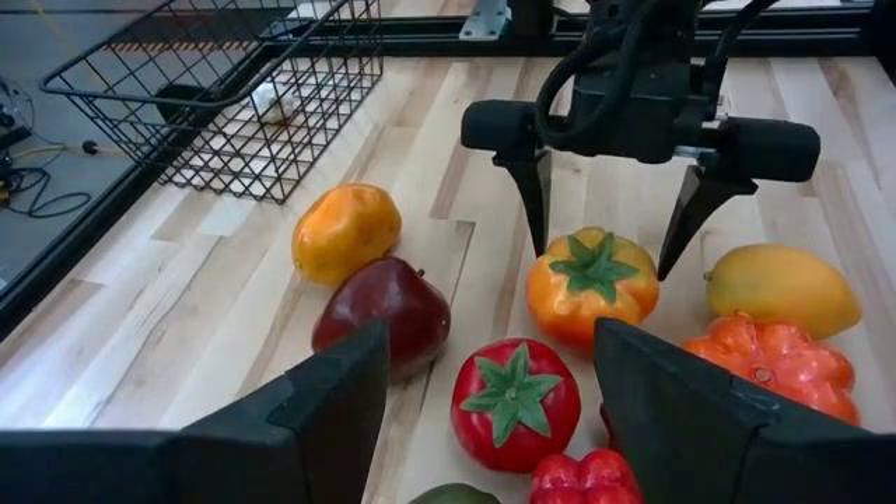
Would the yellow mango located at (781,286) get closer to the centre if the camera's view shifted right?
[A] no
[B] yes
[B] yes
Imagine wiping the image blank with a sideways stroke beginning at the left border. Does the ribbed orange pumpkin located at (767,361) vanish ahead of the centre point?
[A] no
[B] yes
[A] no
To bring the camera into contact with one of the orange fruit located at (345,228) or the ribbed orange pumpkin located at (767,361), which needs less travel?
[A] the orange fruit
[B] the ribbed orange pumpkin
[B] the ribbed orange pumpkin
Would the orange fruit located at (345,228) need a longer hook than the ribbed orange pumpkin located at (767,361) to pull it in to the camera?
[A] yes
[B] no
[A] yes
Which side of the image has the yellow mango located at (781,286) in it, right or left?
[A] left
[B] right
[B] right
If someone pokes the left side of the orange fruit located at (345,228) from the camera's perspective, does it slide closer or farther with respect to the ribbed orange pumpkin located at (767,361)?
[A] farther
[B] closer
[B] closer
